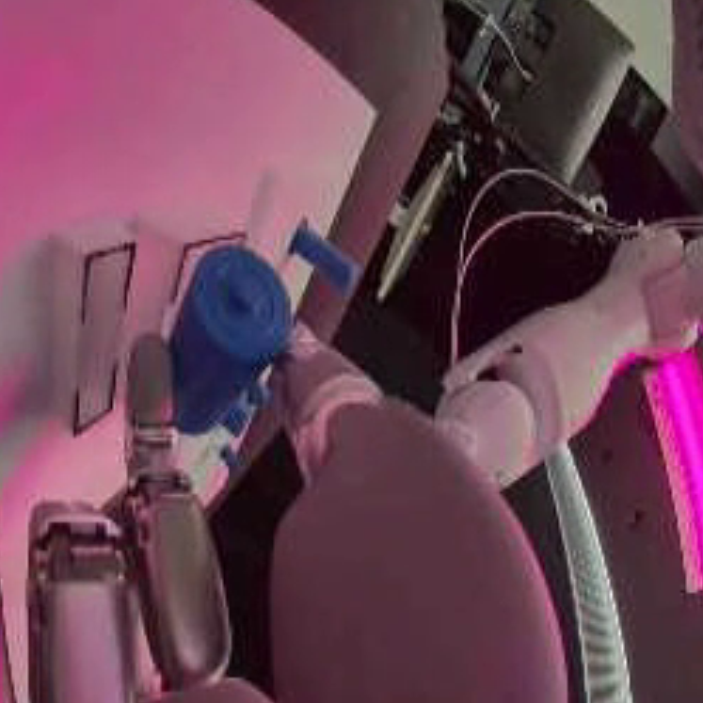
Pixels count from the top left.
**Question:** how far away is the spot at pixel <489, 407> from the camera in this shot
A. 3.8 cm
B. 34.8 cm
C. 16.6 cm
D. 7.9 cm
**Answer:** B. 34.8 cm

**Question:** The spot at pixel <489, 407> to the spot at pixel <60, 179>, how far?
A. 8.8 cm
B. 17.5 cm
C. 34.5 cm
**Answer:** C. 34.5 cm

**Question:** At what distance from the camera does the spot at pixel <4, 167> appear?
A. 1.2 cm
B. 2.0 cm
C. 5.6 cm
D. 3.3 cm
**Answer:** C. 5.6 cm

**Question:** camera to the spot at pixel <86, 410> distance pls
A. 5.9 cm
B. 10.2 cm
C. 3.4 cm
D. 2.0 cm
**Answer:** B. 10.2 cm

